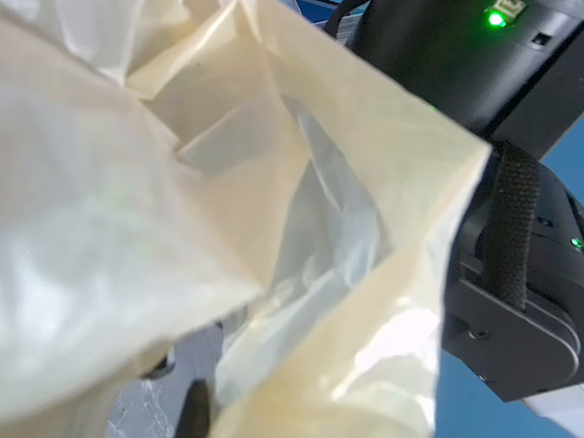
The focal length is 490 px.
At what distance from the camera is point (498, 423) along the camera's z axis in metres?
0.81

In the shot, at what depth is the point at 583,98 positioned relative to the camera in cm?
15.8

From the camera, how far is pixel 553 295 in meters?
0.18

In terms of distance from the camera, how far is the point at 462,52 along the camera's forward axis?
0.15m

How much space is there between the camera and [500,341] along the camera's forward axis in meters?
0.19

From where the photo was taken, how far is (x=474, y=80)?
0.498ft
